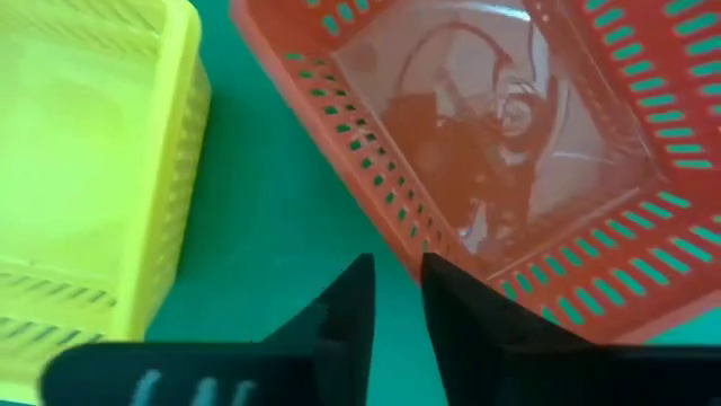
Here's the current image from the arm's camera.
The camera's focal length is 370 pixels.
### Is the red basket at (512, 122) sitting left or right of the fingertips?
right

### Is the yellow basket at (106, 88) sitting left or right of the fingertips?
left

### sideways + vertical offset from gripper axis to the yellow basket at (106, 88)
110 millimetres to the left, 49 millimetres up

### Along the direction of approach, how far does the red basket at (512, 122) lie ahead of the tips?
45 millimetres

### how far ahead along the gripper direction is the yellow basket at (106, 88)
52 millimetres

